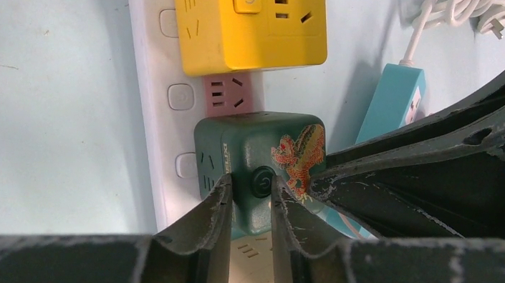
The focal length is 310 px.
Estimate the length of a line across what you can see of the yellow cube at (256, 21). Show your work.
Physical size ≈ 7.8 cm
Edge pixels: (177, 24), (325, 19)
Size in the image = √((325 - 177)² + (24 - 19)²) = 148 px
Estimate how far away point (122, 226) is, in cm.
20.3
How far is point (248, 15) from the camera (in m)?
0.132
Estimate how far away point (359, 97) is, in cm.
30.0
